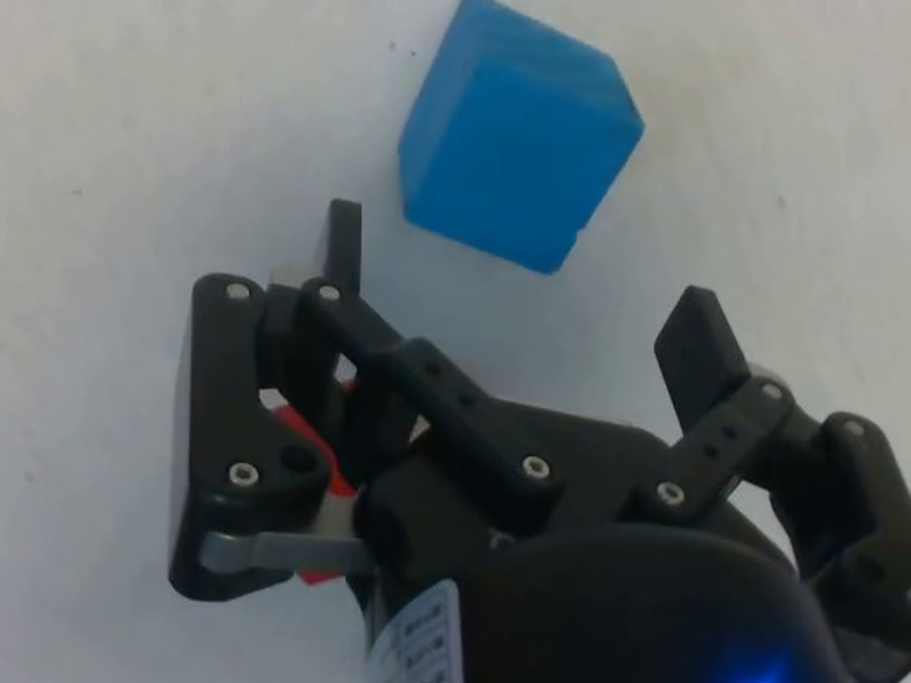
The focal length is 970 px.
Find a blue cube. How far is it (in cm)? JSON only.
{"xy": [518, 139], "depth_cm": 25.3}
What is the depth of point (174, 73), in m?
0.29
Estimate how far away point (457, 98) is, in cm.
24.8
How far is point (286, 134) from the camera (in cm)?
30.7
